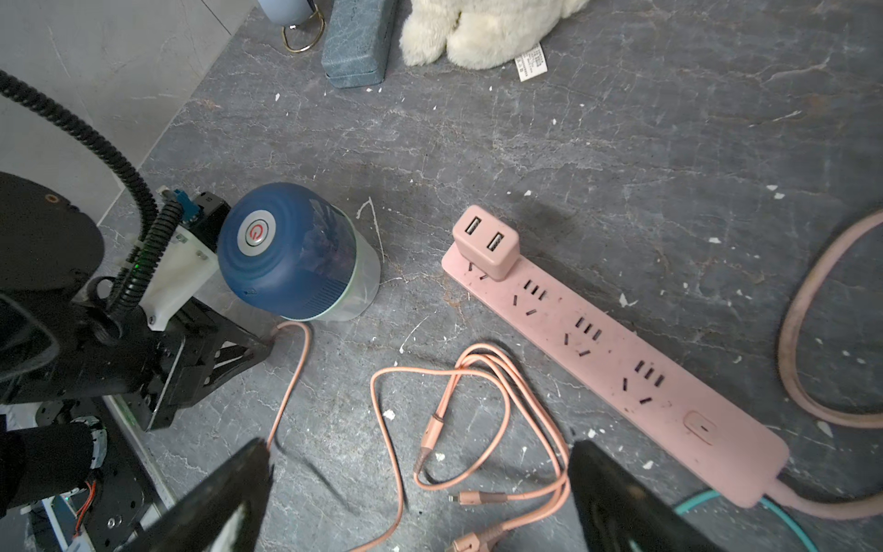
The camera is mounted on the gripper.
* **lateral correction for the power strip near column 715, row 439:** right
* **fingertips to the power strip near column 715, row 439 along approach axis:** 0.06 m
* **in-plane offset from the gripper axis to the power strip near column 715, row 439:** 0.17 m to the right, then 0.07 m down
